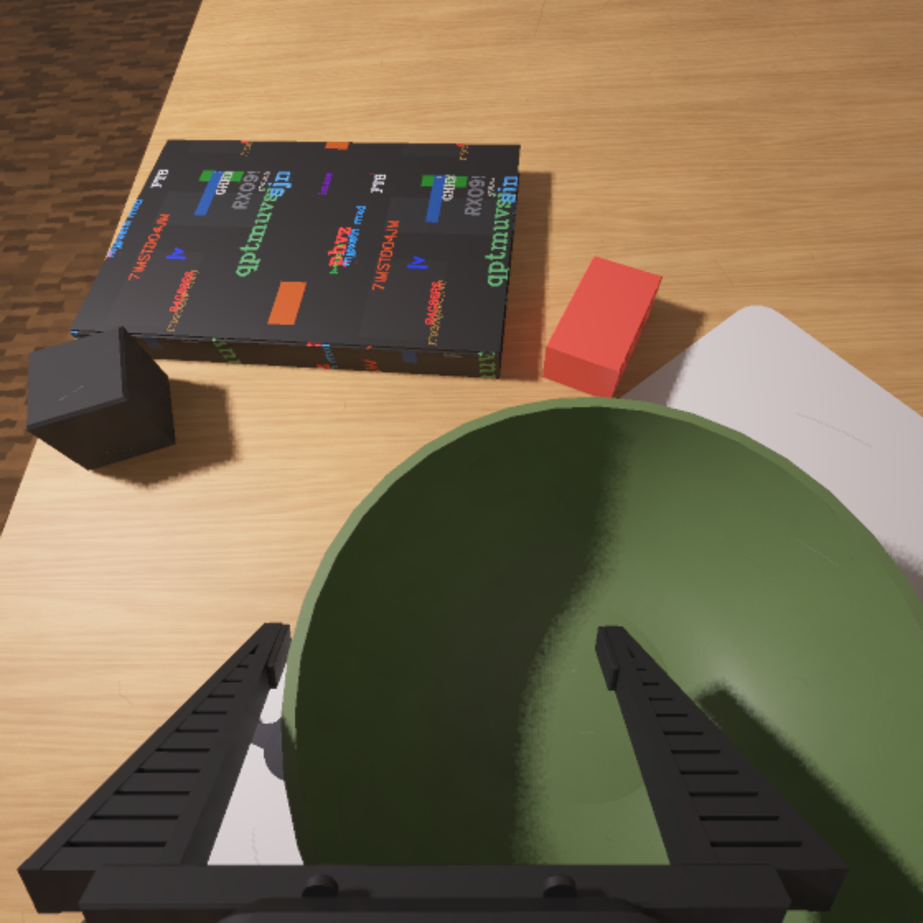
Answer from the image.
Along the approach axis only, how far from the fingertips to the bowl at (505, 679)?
About 0.6 in.
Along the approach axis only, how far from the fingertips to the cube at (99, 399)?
About 2.8 in.
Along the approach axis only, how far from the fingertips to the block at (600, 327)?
About 3.7 in.
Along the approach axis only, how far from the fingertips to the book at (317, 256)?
About 5.5 in.
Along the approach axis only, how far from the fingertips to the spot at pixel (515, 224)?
About 6.6 in.
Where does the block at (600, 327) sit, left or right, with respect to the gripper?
Pretty sure it's right.
